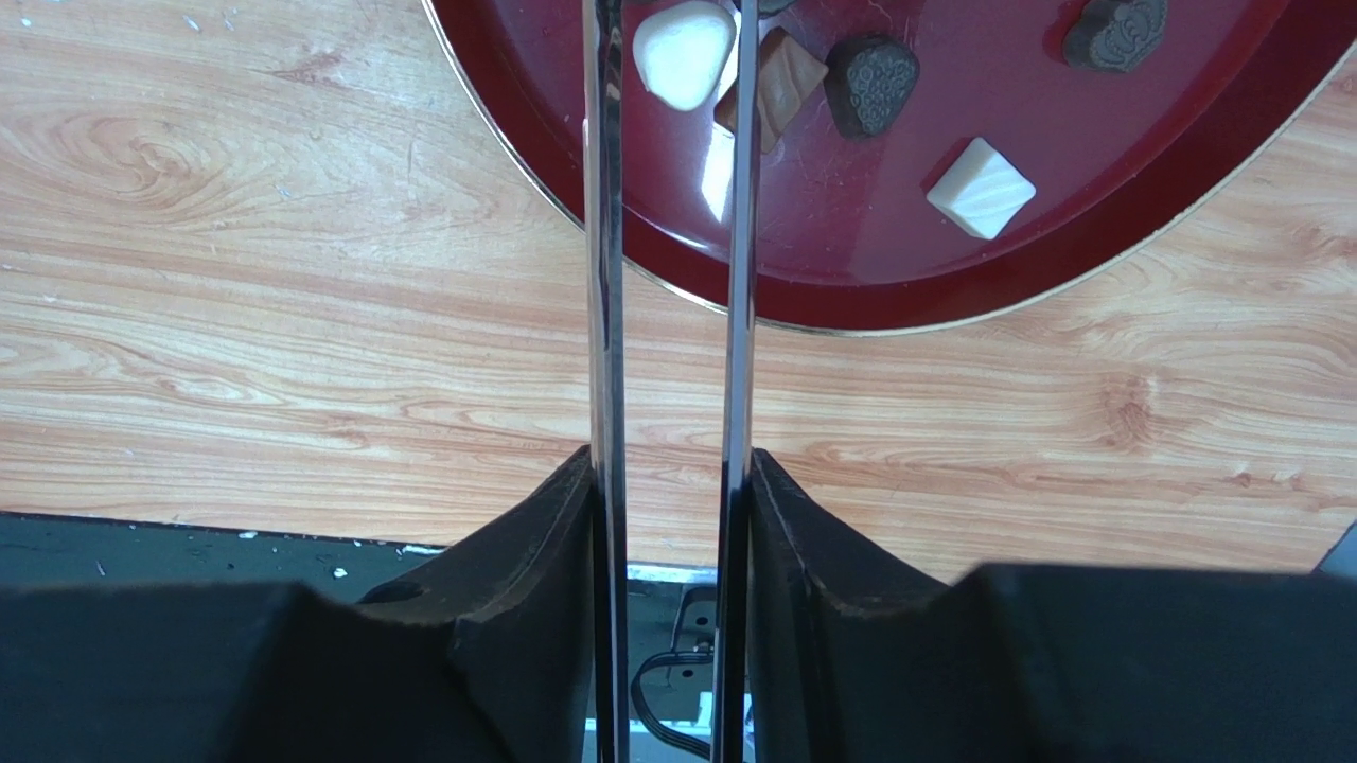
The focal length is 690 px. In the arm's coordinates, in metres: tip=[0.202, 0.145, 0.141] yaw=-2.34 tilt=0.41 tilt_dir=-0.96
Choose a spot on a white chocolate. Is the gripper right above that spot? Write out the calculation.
White chocolate: pixel (685, 51)
Going straight down, the gripper lands at: (644, 269)
Offset right in the picture ≈ 0.014 m
Offset up in the picture ≈ 0.076 m
Picture right, in the arm's axes = (cos(yaw), sin(yaw)) = (cos(-2.34), sin(-2.34)) = (-0.696, -0.718)
Picture up, in the arm's axes = (-sin(yaw), cos(yaw)) = (0.718, -0.696)
Move = offset right * picture right + offset up * picture up = 0.014 * (-0.696, -0.718) + 0.076 * (0.718, -0.696) = (0.045, -0.063) m
New position = tip + move = (0.202, 0.145) + (0.045, -0.063) = (0.247, 0.082) m
Length of the move = sqrt(0.045^2 + (-0.063)^2) = 0.077 m
Lined up (within 0.02 m)? 0.077 >= 0.02, so no
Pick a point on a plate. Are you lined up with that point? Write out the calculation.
Plate: pixel (860, 240)
Going straight down, the gripper lands at: (644, 269)
Offset right in the picture ≈ 0.083 m
Offset up in the picture ≈ 0.009 m
Picture right, in the arm's axes = (cos(yaw), sin(yaw)) = (cos(-2.34), sin(-2.34)) = (-0.696, -0.718)
Picture up, in the arm's axes = (-sin(yaw), cos(yaw)) = (0.718, -0.696)
Move = offset right * picture right + offset up * picture up = 0.083 * (-0.696, -0.718) + 0.009 * (0.718, -0.696) = (-0.051, -0.066) m
New position = tip + move = (0.202, 0.145) + (-0.051, -0.066) = (0.151, 0.079) m
Length of the move = sqrt((-0.051)^2 + (-0.066)^2) = 0.083 m
Lined up (within 0.02 m)? 0.083 >= 0.02, so no
